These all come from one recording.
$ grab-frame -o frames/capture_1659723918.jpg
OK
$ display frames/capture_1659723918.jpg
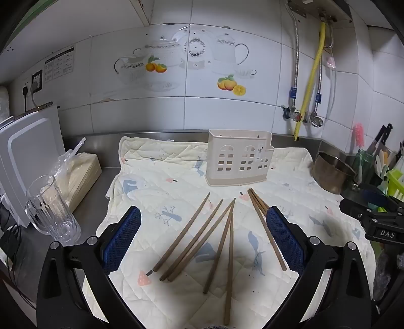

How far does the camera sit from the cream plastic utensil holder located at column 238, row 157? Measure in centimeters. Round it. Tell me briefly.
It's roughly 40 cm from the lens.

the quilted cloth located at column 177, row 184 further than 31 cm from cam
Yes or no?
Yes.

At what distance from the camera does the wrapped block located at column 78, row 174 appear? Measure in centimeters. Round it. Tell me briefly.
33 cm, roughly.

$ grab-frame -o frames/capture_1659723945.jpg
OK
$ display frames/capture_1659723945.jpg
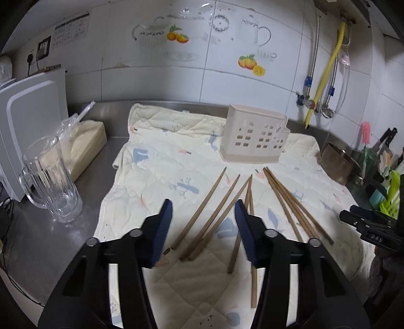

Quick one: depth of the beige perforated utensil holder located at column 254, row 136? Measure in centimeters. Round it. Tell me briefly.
Looks like 38 cm.

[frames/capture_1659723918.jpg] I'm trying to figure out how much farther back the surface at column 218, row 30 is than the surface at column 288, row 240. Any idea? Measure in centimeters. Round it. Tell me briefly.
The surface at column 218, row 30 sits 29 cm further back.

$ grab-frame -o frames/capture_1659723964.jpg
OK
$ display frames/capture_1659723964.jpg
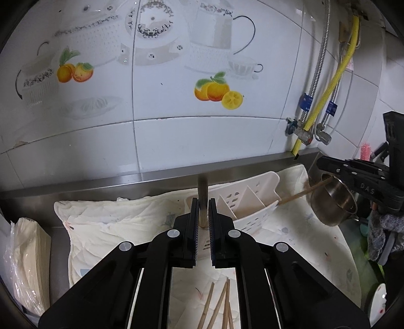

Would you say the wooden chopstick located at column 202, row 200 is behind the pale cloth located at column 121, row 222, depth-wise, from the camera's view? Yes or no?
No.

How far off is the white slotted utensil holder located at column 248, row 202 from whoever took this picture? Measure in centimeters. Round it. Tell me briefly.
About 30 cm from the camera.

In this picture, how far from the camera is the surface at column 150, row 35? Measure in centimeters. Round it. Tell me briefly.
About 15 cm from the camera.

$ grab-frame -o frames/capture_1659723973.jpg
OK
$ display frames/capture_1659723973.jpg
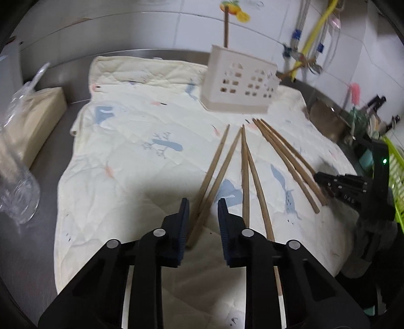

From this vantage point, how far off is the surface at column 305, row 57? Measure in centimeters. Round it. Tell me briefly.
Close to 40 cm.

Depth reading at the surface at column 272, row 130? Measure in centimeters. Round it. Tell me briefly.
It's roughly 32 cm from the lens.

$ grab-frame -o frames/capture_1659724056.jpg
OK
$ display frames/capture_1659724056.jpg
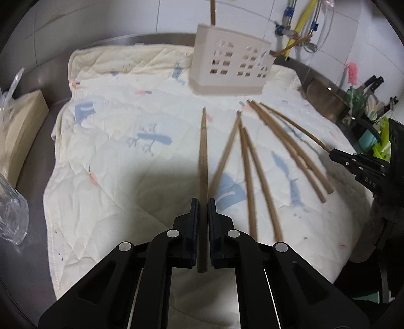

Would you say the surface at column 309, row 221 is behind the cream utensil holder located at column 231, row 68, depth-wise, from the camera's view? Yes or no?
No.

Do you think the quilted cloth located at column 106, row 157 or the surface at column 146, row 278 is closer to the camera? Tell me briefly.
the surface at column 146, row 278

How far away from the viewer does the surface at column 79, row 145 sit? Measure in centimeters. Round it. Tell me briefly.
Looks like 16 cm.

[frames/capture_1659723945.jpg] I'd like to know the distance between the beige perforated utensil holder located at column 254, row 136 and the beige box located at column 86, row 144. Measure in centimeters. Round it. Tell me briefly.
Estimated: 43 cm.

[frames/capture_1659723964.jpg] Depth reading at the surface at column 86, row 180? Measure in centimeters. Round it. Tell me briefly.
25 cm or so.

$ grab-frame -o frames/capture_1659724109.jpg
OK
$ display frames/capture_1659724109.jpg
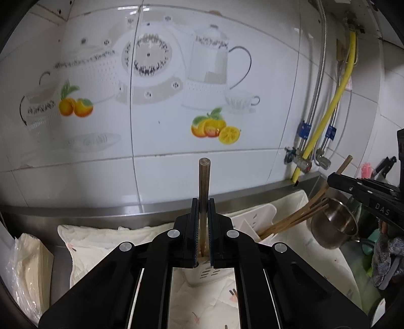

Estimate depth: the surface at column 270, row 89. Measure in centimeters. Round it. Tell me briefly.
About 27 cm.

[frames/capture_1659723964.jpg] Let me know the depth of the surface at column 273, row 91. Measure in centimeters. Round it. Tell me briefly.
The depth is 29 cm.

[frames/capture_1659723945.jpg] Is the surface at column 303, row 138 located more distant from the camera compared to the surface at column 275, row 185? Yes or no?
Yes.

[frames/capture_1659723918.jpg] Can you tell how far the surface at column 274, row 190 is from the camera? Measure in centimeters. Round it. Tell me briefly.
Looks like 42 cm.

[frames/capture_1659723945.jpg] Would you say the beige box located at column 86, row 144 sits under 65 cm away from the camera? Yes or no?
Yes.

